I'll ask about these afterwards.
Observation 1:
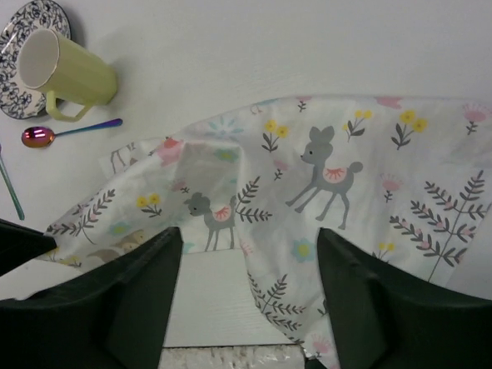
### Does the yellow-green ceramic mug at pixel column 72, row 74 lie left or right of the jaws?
I'd say left.

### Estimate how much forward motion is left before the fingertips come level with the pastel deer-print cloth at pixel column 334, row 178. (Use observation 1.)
16.2 centimetres ahead.

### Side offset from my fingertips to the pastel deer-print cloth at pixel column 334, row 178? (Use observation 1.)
Looks like 9.4 centimetres right.

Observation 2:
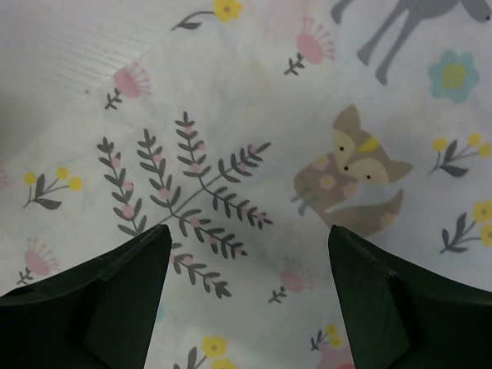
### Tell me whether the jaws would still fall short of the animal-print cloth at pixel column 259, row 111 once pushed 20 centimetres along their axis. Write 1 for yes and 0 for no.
0

